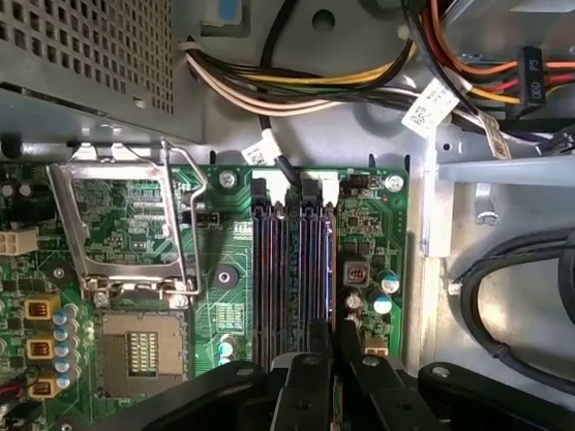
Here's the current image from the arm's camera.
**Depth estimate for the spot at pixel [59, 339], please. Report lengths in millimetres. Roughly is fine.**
183 mm

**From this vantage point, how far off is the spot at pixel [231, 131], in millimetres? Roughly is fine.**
187 mm

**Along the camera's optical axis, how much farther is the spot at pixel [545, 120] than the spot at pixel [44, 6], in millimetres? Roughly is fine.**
83 mm

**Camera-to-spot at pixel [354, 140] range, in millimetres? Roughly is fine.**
185 mm

